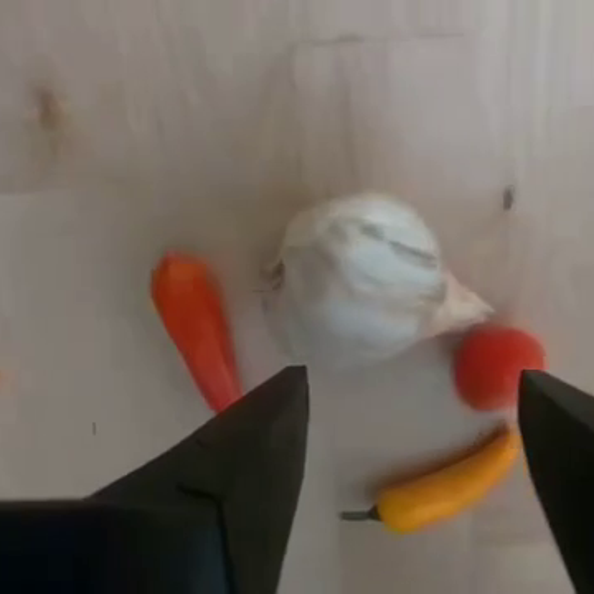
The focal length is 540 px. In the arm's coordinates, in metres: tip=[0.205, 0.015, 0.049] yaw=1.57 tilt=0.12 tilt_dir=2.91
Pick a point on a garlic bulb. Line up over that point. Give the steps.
Garlic bulb: pixel (365, 282)
Spot straight below the gripper: (409, 357)
Error right in the picture ≈ -0.010 m
Error up in the picture ≈ 0.019 m
Picture right, in the arm's axes = (cos(yaw), sin(yaw)) = (cos(1.57), sin(1.57)) = (0.001, 1.000)
Picture up, in the arm's axes = (-sin(yaw), cos(yaw)) = (-1.000, 0.001)
Move = error right × picture right + error up × picture up = -0.010 × (0.001, 1.000) + 0.019 × (-1.000, 0.001) = (-0.019, -0.010) m
Target = tip + move = (0.205, 0.015) + (-0.019, -0.010) = (0.186, 0.005) m
Length of the move = √((-0.019)² + (-0.010)²) = 0.021 m
Lined up already (within 0.02 m)? 0.021 ≥ 0.02, so no
